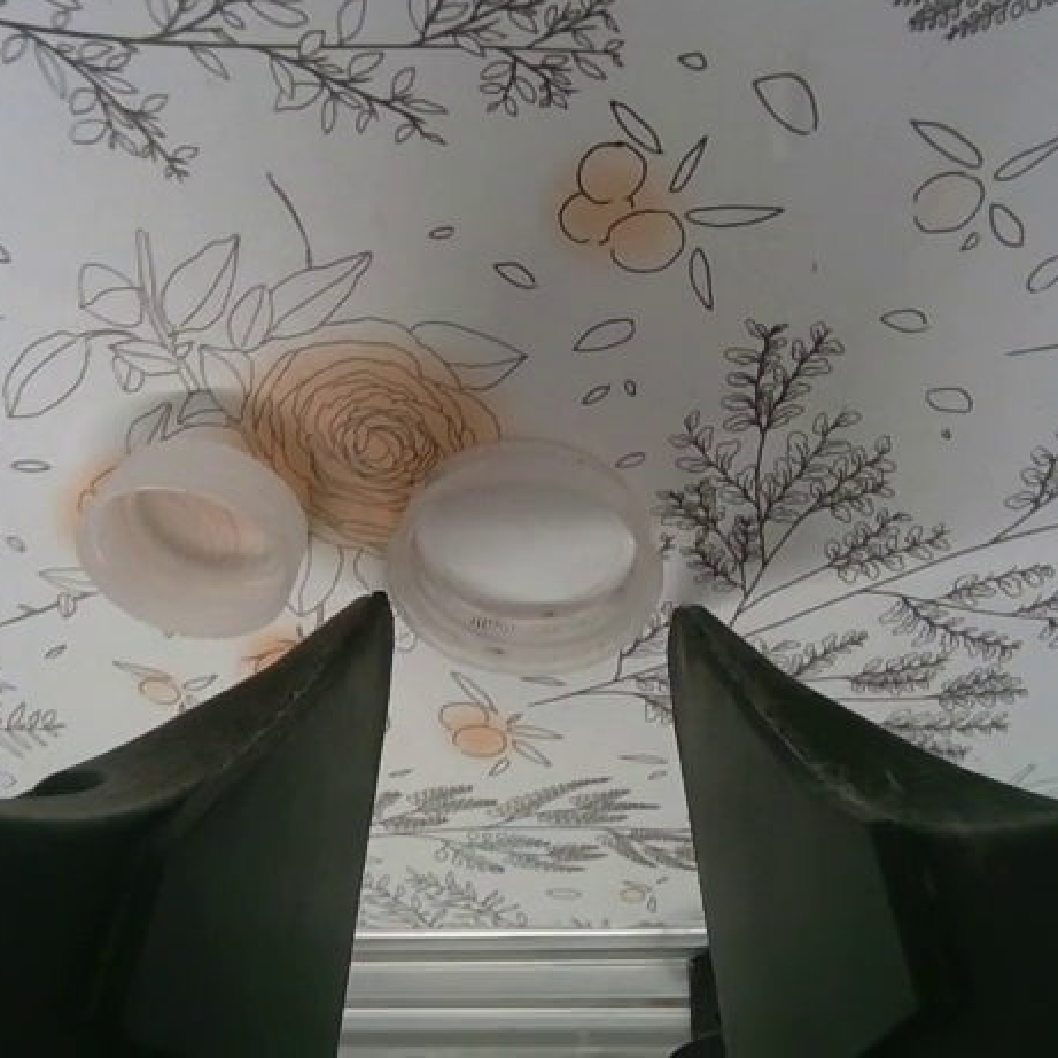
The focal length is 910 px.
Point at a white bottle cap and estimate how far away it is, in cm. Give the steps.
Position in the image: (191, 535)
Edge pixels: (119, 465), (274, 619)
Apparent size = sqrt((274 - 119)^2 + (619 - 465)^2) = 218 px
True size ≈ 3.4 cm
Distance from the camera = focal length * true size / apparent size = 910 * 3.4 / 218 = 14.2 cm
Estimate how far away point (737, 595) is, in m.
0.153
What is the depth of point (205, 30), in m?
0.102
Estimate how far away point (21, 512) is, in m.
0.150
